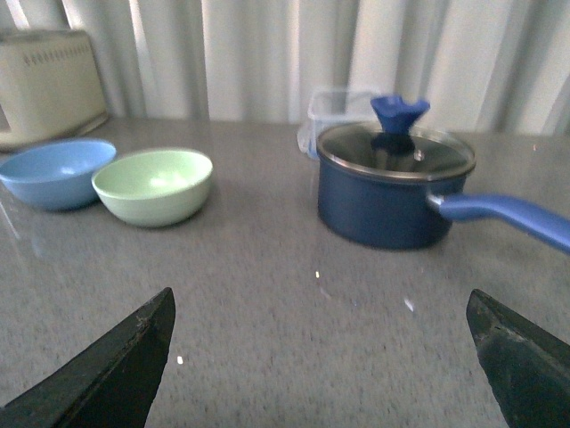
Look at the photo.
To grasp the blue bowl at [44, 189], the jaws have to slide left.
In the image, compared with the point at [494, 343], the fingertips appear higher.
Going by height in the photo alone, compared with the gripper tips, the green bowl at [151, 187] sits higher.
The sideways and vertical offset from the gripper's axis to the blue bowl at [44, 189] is 28.0 cm to the left and 10.1 cm down.
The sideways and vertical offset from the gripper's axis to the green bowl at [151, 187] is 18.7 cm to the left and 13.0 cm down.
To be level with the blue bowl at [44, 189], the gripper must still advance 28.2 cm.
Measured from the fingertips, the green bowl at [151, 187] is 41.8 cm away.
